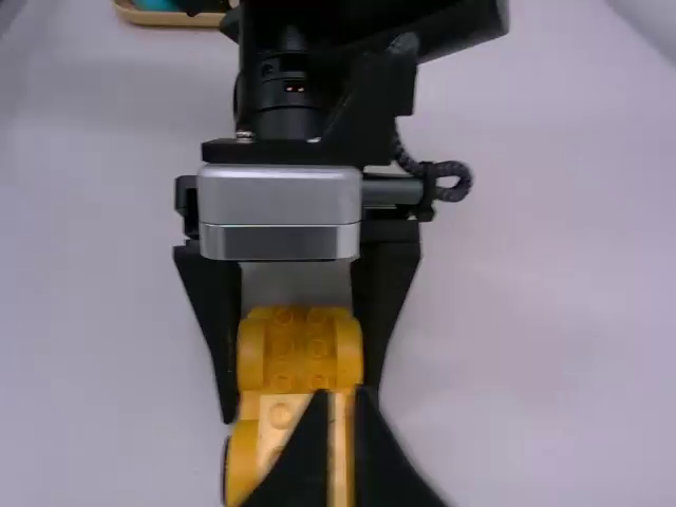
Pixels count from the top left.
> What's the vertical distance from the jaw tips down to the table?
10.6 centimeters
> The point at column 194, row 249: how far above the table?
7.2 centimeters
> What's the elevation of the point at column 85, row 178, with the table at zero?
0.0 centimeters
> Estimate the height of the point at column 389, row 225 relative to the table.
7.9 centimeters
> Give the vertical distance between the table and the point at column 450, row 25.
13.3 centimeters
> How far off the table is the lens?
20.3 centimeters
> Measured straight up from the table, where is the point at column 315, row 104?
10.6 centimeters
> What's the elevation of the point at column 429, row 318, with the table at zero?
0.0 centimeters
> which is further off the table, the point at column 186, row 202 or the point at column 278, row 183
the point at column 278, row 183
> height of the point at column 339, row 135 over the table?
13.4 centimeters
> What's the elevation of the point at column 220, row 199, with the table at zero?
12.3 centimeters
